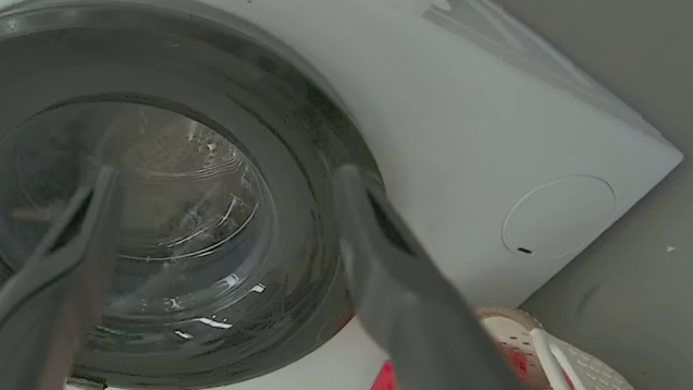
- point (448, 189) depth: 56 centimeters
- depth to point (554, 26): 85 centimeters
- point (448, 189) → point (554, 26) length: 43 centimeters
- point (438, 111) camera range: 50 centimeters
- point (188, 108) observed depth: 42 centimeters
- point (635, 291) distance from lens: 63 centimeters
